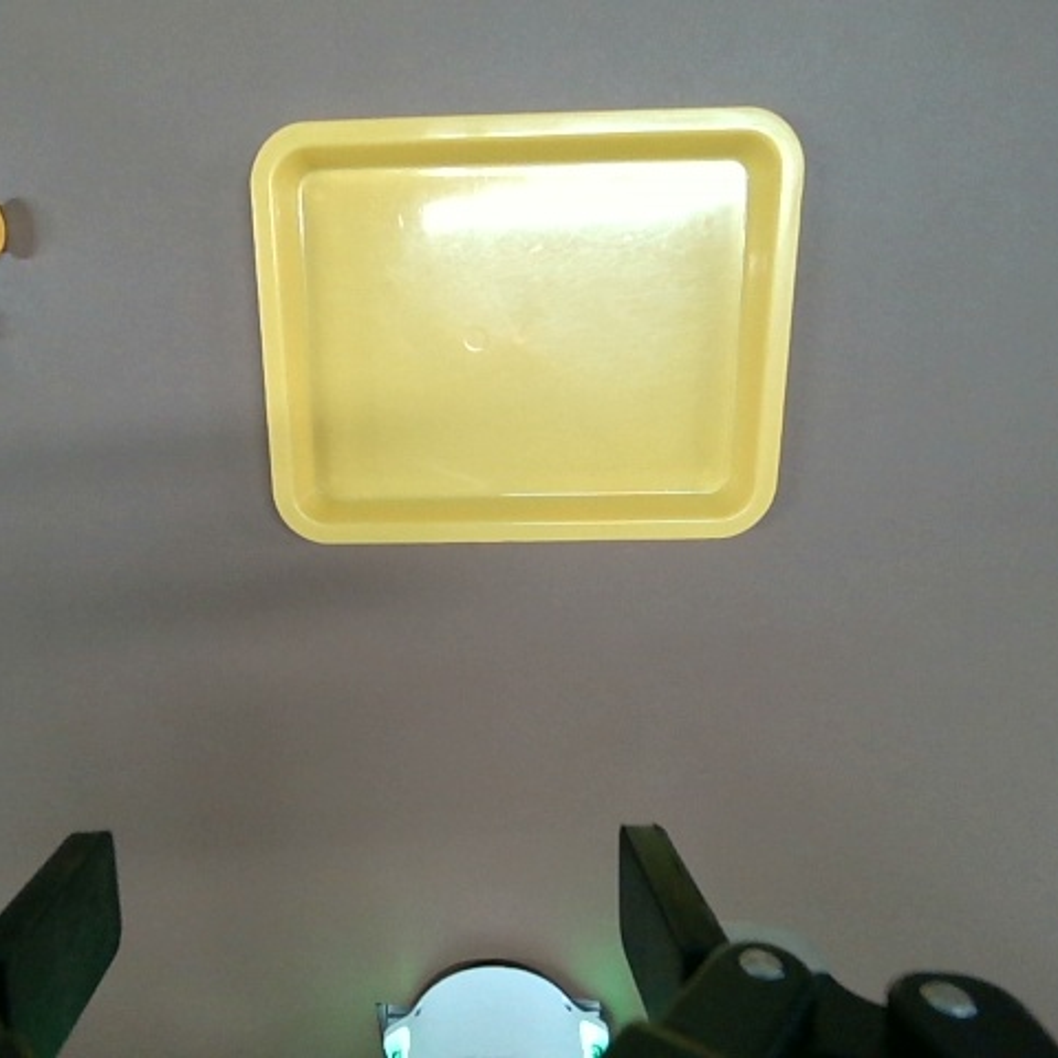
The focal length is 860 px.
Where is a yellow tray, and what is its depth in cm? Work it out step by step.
Location: (530, 516)
Edge pixels: (260, 331), (789, 322)
Size in the image = √((789 − 260)² + (331 − 322)²) = 529 px
Real size ≈ 33.3 cm
Distance = focal length × real size ÷ size in the image = 860 × 33.3 ÷ 529 = 54.1 cm
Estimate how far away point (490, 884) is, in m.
0.678
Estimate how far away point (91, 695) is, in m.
0.648
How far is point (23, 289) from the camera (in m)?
0.568
